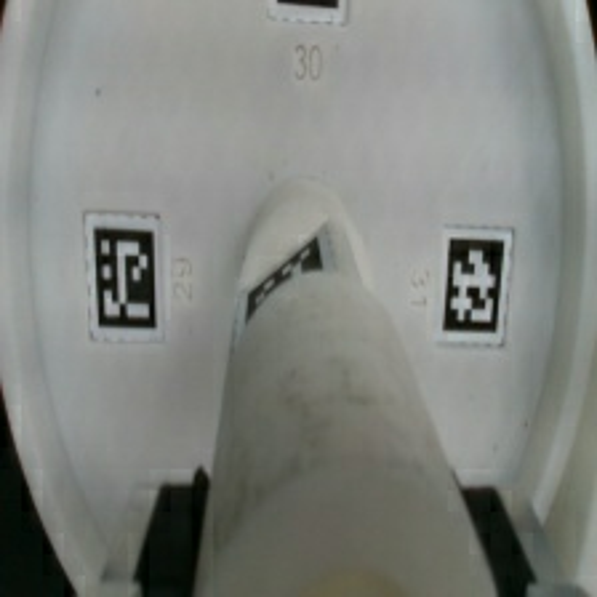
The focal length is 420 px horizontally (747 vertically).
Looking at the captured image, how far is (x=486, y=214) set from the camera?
0.150 metres

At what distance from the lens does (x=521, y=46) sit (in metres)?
0.141

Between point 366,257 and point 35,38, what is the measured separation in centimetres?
11.3

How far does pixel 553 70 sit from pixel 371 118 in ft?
0.199

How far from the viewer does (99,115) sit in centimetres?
13.9

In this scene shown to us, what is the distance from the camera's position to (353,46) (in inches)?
5.49

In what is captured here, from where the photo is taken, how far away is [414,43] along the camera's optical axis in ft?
0.459

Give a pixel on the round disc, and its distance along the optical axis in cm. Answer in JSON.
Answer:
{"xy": [374, 161], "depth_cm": 14.5}

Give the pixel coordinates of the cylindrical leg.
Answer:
(321,374)

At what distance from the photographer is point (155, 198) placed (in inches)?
5.67

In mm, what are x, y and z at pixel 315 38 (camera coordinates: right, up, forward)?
(4, 47, 138)

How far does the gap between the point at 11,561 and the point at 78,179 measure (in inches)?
3.67

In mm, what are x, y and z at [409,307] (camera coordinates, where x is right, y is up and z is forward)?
(39, -3, 154)

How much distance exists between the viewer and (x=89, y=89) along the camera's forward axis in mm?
138

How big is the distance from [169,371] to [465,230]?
11.0 cm

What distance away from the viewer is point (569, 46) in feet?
0.438
